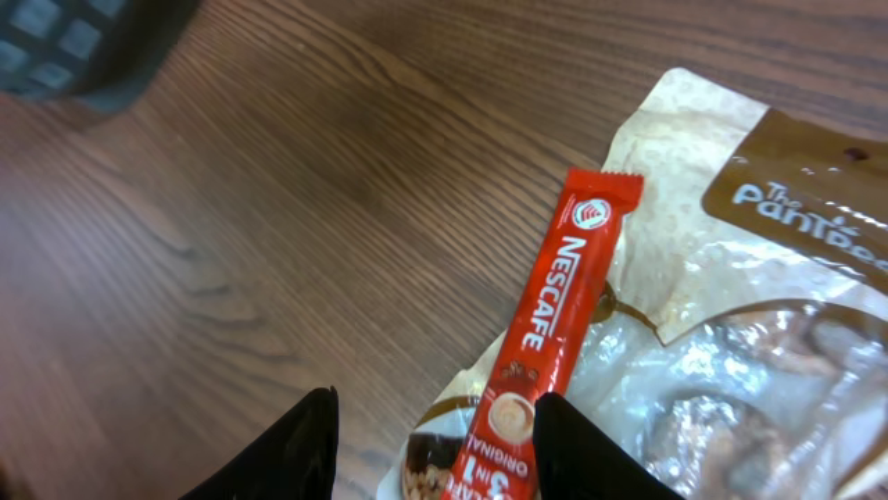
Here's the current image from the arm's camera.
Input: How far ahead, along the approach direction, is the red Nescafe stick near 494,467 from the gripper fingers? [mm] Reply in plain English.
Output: About 45 millimeters.
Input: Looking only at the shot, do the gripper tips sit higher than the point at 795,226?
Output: No.
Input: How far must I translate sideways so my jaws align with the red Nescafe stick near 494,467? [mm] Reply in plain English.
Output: 20 millimeters right to line up with the red Nescafe stick near 494,467.
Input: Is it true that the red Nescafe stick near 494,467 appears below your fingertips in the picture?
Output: Yes.
